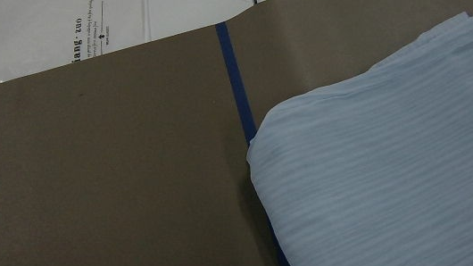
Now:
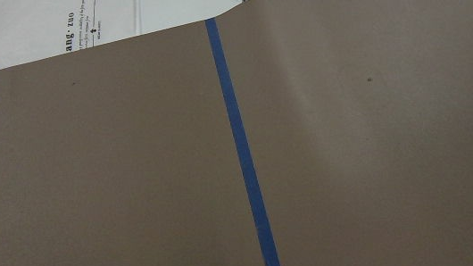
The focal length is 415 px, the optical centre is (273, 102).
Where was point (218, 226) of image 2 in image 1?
[233, 245]
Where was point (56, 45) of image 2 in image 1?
[64, 53]
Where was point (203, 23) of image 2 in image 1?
[214, 28]
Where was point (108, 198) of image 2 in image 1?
[118, 216]
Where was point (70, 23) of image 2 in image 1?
[78, 29]
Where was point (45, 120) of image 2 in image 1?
[52, 133]
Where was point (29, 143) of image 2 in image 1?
[37, 158]
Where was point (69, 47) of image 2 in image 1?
[77, 54]
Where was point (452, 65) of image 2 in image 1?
out of view
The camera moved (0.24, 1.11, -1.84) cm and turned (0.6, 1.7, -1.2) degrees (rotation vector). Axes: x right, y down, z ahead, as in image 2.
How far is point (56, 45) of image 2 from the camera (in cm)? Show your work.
In image 1: (64, 53)
Lens distortion: small
With the camera's turn undone = (64, 53) rotated by (-0.6, -1.7, 1.2) degrees = (50, 52)
Parallax in y = 52 - 45 = 7 px, too small to triangulate
Estimated depth ≈ 53.8 cm
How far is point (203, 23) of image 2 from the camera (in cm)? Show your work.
In image 1: (214, 28)
Lens distortion: small
With the camera's turn undone = (214, 28) rotated by (-0.6, -1.7, 1.2) degrees = (203, 31)
Parallax in y = 31 - 23 = 8 px, too small to triangulate
Estimated depth ≈ 40.4 cm
